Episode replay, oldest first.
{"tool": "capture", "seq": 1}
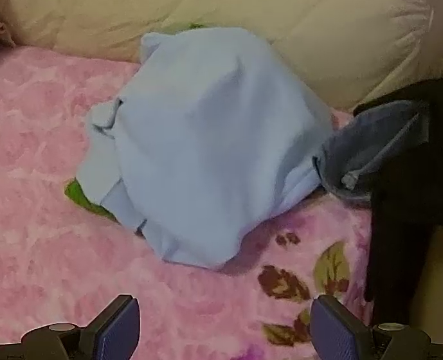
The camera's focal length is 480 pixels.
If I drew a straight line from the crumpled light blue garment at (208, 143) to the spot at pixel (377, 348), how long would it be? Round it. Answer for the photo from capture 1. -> 0.50 meters
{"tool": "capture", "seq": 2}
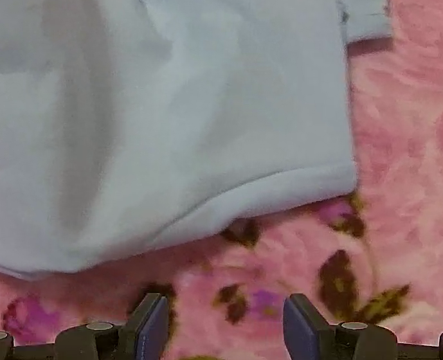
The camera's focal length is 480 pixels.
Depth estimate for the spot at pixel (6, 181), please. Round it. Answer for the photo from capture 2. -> Close to 0.29 meters.
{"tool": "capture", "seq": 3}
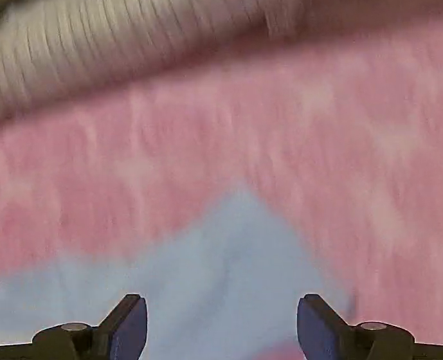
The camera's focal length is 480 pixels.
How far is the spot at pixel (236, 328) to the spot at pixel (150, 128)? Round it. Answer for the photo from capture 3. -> 0.31 meters
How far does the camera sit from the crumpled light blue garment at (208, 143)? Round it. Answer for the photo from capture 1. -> Estimated at 0.58 meters.
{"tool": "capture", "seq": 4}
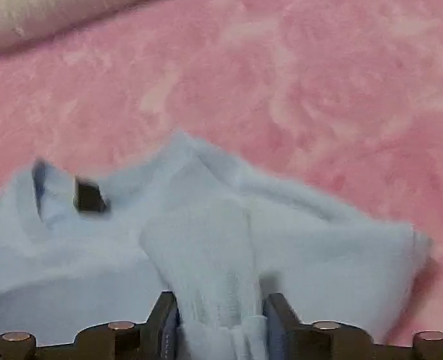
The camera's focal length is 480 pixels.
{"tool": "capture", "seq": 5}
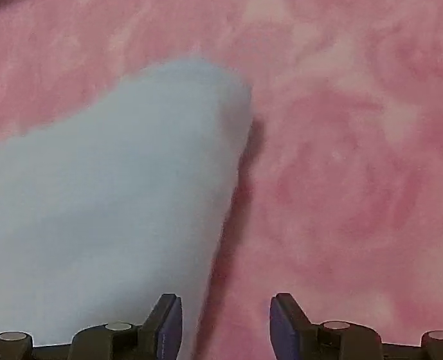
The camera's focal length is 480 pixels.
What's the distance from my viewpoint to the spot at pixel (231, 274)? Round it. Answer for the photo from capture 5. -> It's about 0.20 meters away.
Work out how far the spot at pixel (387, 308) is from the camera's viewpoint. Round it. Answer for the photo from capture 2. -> About 0.32 meters.
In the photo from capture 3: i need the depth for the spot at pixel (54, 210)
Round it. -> Roughly 0.58 meters.
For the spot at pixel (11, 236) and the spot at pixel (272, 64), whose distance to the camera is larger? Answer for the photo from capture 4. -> The spot at pixel (272, 64) is farther.
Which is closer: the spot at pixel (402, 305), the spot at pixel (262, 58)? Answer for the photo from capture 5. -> It looks like the spot at pixel (402, 305) is nearer.
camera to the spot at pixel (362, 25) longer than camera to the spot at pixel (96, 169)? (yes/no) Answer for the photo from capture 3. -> yes
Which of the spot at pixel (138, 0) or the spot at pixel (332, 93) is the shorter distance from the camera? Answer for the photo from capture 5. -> Should be the spot at pixel (332, 93).
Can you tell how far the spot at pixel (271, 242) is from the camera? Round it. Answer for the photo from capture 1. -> Somewhere near 0.57 meters.
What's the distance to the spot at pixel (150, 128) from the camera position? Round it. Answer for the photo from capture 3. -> Its depth is about 0.65 meters.
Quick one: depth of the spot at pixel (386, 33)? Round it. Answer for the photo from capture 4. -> Looks like 0.39 meters.
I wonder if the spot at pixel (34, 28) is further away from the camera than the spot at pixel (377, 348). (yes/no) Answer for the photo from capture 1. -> yes
